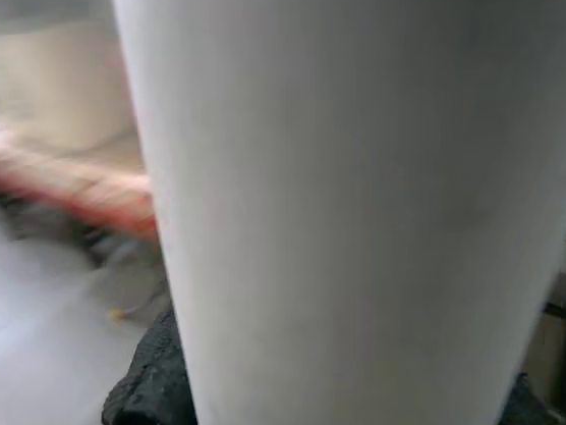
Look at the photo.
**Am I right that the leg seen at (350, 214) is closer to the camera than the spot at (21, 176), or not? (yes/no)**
Yes.

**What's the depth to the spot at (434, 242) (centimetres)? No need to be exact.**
About 10 centimetres.

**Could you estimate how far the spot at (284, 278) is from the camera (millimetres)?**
About 104 millimetres.

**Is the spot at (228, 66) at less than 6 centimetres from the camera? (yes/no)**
No.

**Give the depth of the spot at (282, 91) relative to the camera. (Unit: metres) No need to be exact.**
About 0.10 metres.

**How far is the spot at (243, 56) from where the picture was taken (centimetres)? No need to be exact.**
About 10 centimetres.

